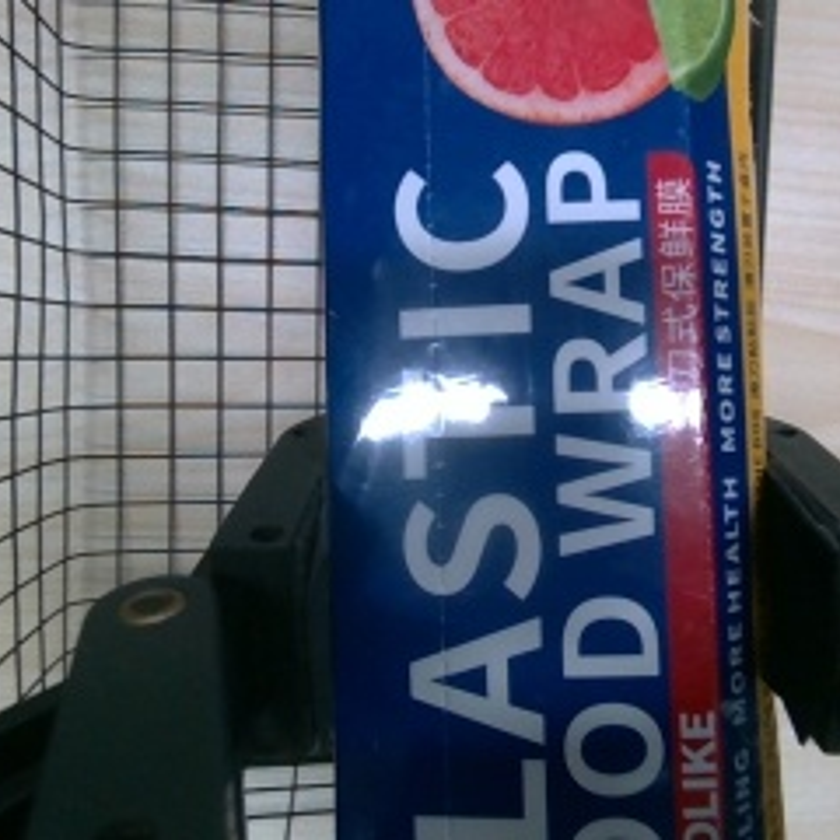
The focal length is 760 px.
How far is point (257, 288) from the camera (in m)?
0.20
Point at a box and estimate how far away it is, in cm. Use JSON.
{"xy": [540, 211], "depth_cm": 7.4}
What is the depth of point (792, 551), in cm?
7.5
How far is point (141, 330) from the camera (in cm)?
19.5
